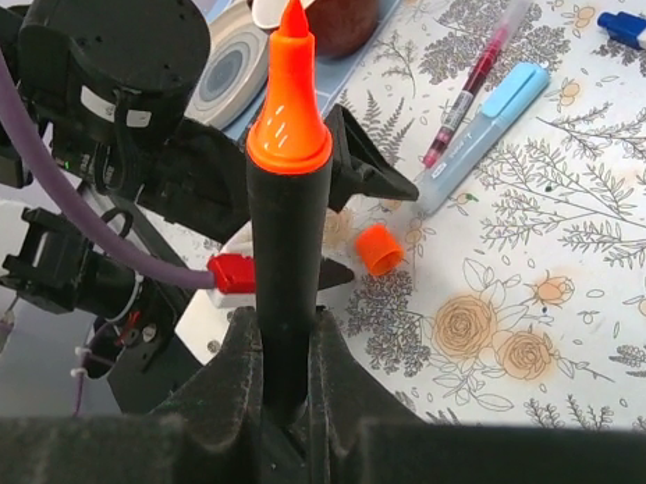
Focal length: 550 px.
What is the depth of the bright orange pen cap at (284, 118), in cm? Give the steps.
Physical size ~ 2.4 cm
Edges: (270, 35), (294, 174)
Apparent size = sqrt((294 - 270)**2 + (174 - 35)**2) = 141 px
Distance = focal length * physical size / apparent size = 550 * 2.4 / 141 = 9.4 cm
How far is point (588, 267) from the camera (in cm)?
29.2
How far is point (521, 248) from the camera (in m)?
0.322
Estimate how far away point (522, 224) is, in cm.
32.8
